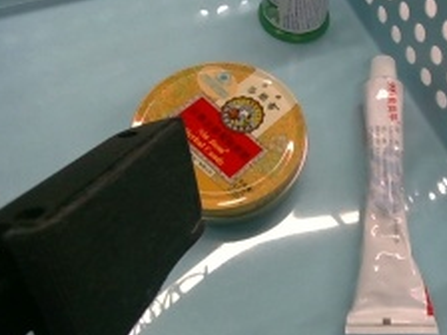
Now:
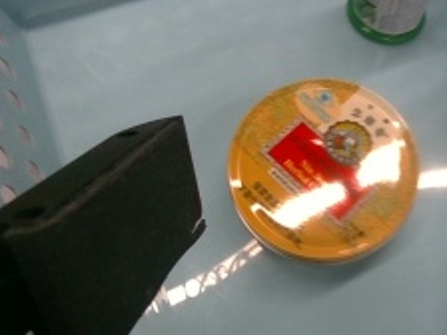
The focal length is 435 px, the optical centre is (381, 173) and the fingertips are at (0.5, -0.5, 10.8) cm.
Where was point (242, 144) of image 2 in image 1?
[145, 115]
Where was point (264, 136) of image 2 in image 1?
[166, 108]
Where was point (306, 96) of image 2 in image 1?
[207, 76]
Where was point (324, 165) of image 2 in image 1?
[219, 133]
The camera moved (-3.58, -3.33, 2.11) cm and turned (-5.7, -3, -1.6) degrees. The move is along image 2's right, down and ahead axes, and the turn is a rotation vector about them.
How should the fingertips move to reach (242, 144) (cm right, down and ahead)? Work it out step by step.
Match in image 1: (145, 115)
Lens distortion: small
With the camera's turn undone = (145, 115) rotated by (5.7, 3, 1.6) degrees = (172, 66)
Shift in y = 66 − 144 = -78 px
Pixels from centre = 66 − 173 = -107 px
Depth = (focal length × move down − pixels from centre × move ahead) / shift = (435 × (-3.33) − (-107) × 2.11) / (-78) = (-1448.55 − (-225.77)) / (-78) = -1222.78 / (-78) = 15.7 cm
Right of the camera = (x − centre x) × depth / focal length = (242 − 381) × 15.7 / 435 = -5.0 cm
Down from the camera = (y − centre y) × depth / focal length = (144 − 173) × 15.7 / 435 = -1.0 cm
Offset = (right, down, depth) − fingertips = (-5.0, -1.0, 15.7) − (0.5, -0.5, 10.8) = (-5.5, -0.5, 4.9) cm
Between the fingers? no
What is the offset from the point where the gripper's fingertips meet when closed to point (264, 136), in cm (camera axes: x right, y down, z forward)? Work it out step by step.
Match in image 1: (166, 108)
Lens distortion: small
With the camera's turn undone = (166, 108) rotated by (5.7, 3, 1.6) degrees = (192, 59)
Shift in y = 59 − 136 = -77 px
Pixels from centre = 59 − 173 = -114 px
Depth = (focal length × move down − pixels from centre × move ahead) / shift = (435 × (-3.33) − (-114) × 2.11) / (-77) = (-1448.55 − (-240.54)) / (-77) = -1208.01 / (-77) = 15.7 cm
Right of the camera = (x − centre x) × depth / focal length = (264 − 381) × 15.7 / 435 = -4.2 cm
Down from the camera = (y − centre y) × depth / focal length = (136 − 173) × 15.7 / 435 = -1.3 cm
Offset = (right, down, depth) − fingertips = (-4.2, -1.3, 15.7) − (0.5, -0.5, 10.8) = (-4.7, -0.8, 4.9) cm
Between the fingers? no
